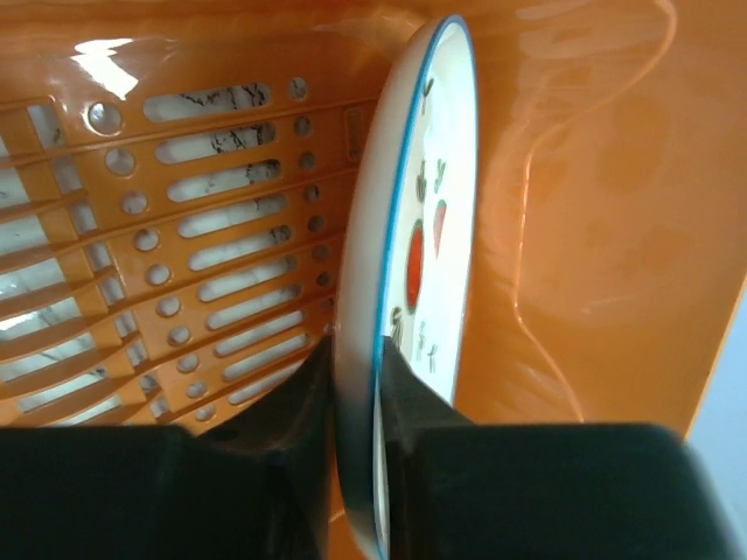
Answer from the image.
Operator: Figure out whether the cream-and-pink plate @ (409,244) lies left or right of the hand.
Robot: right
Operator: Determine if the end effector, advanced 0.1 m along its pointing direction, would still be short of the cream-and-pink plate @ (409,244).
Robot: no
